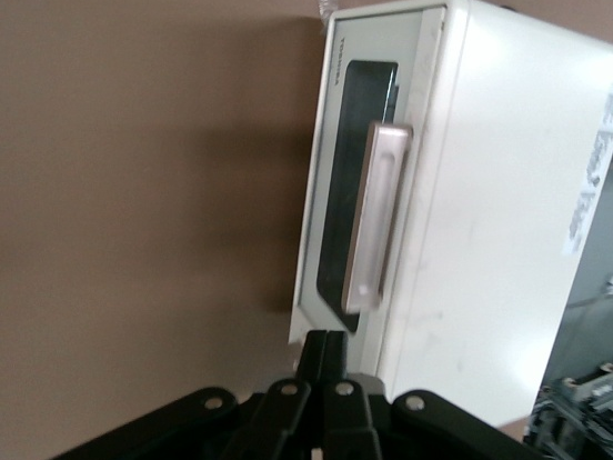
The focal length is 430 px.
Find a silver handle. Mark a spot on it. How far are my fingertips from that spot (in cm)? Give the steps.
Where the fingertips would meet: at (333, 347), depth ≈ 15.5 cm
Silver handle: at (389, 141), depth ≈ 27.7 cm
Forward = object depth - fingertip depth = 27.7 - 15.5 = 12.2 cm
Right of the fingertips ≈ 2.8 cm
Down from the fingertips ≈ -9.1 cm
Straight-line distance = sqrt(forward^2 + right^2 + down^2) = sqrt(12.2^2 + 2.8^2 + (-9.1)^2) = 15.5 cm
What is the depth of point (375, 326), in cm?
32.0
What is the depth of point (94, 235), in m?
0.38
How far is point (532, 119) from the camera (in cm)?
30.9
